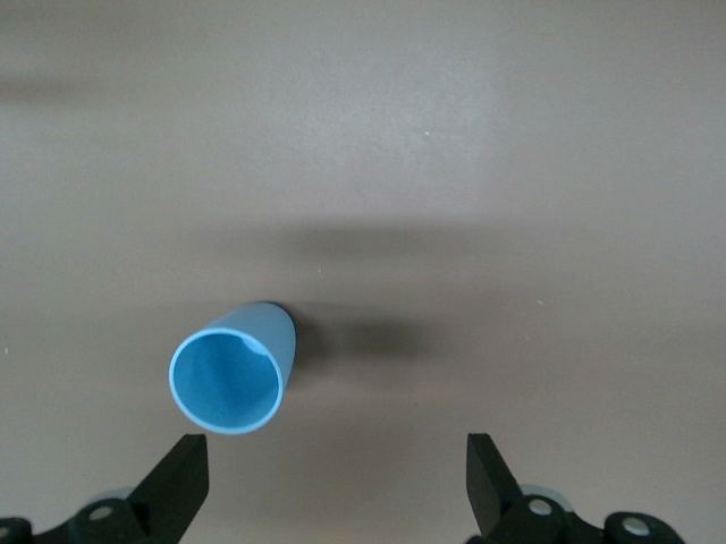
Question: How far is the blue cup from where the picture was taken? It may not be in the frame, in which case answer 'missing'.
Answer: 0.369 meters

